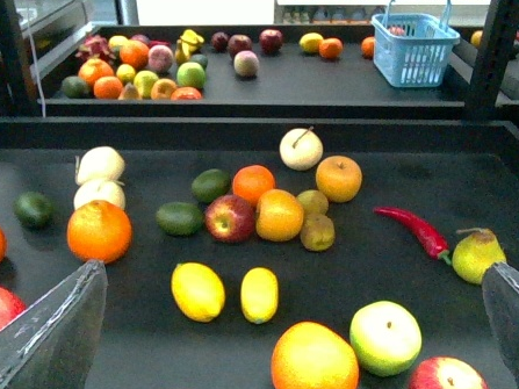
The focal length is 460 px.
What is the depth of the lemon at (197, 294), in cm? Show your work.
Real span ≈ 7.7 cm
Opposite edges: (197, 263), (197, 321)
Span in pixels = 321 - 263 = 58 px
Depth = focal length · real span / span in pixels = 460 · 7.7 / 58 = 61.1 cm
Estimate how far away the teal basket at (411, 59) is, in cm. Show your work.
Real span ≈ 25.0 cm
Opposite edges: (376, 40), (459, 38)
Span in pixels = √((459 - 376)² + (40 - 38)²) = 83 px
Depth = focal length · real span / span in pixels = 460 · 25.0 / 83 = 138.6 cm
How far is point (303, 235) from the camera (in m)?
0.743
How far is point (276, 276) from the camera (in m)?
0.697
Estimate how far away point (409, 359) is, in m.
0.528
